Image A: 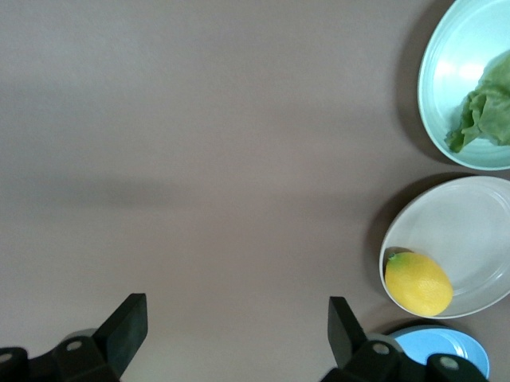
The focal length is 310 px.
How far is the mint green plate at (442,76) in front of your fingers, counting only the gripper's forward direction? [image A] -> about 17.1 cm
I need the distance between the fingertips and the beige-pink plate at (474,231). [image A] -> about 35.6 cm
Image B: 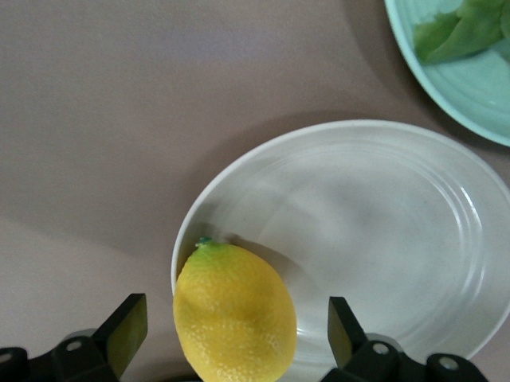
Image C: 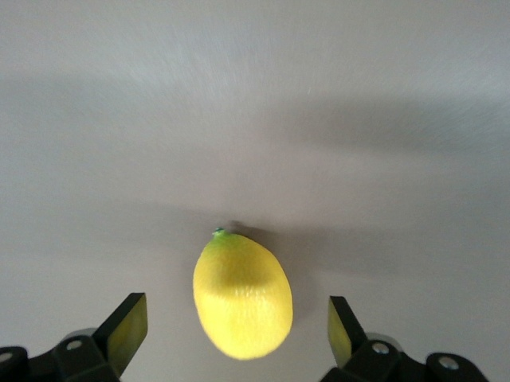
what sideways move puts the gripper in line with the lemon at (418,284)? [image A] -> 19.1 cm right
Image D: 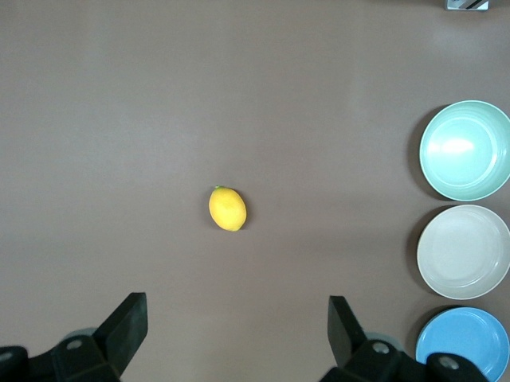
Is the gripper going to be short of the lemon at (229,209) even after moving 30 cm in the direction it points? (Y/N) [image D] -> Y
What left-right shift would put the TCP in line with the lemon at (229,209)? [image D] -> 4.4 cm left
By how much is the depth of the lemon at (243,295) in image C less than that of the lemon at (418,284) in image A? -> 16.7 cm
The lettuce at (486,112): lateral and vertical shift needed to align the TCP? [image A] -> 25.3 cm right, 13.5 cm up
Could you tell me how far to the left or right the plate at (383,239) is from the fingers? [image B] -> 8.6 cm right
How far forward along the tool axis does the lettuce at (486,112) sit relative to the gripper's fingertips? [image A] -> about 17.3 cm
